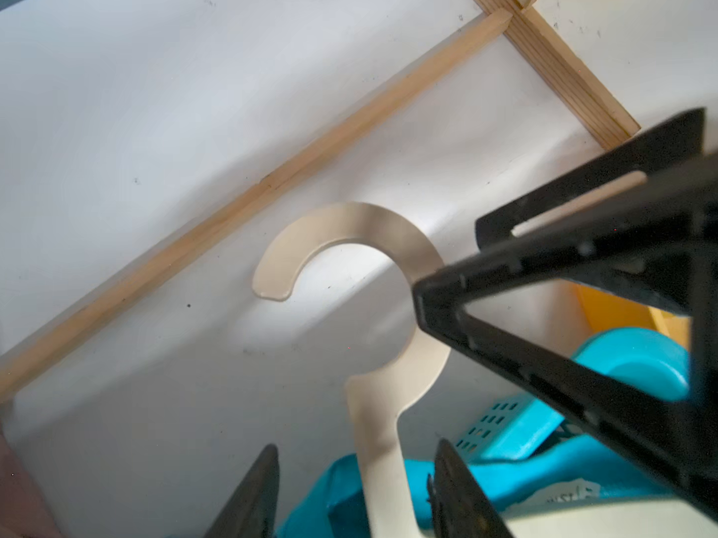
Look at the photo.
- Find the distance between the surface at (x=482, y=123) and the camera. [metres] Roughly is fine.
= 0.27
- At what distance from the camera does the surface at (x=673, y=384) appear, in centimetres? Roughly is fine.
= 14
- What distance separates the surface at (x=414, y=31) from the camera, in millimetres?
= 283
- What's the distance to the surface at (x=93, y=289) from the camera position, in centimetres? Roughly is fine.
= 22
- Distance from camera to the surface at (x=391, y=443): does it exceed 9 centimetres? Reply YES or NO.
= YES
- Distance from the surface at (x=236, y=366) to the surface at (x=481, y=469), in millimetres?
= 160
